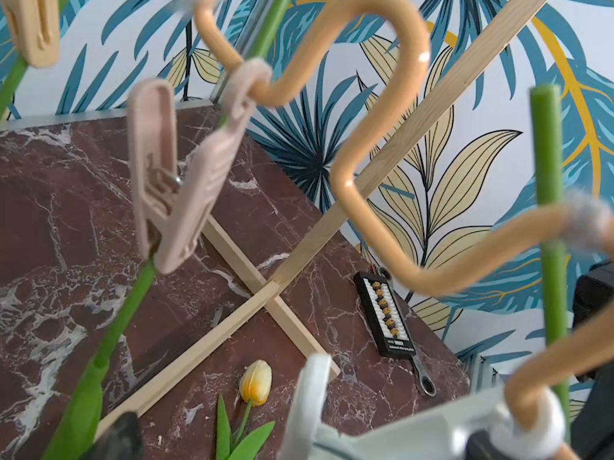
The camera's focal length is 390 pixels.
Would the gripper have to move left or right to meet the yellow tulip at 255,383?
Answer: left
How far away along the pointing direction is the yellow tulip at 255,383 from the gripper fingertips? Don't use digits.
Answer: twenty-four centimetres
